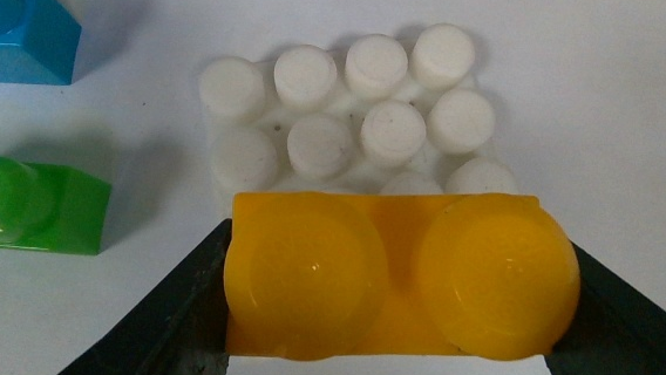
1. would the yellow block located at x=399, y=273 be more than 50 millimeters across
nope
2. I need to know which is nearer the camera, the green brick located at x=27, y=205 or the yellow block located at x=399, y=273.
the yellow block
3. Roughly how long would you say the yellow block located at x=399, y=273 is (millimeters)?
57 millimeters
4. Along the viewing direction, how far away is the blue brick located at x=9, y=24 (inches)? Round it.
7 inches
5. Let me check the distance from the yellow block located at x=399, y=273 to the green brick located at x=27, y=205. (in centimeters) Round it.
13 centimeters
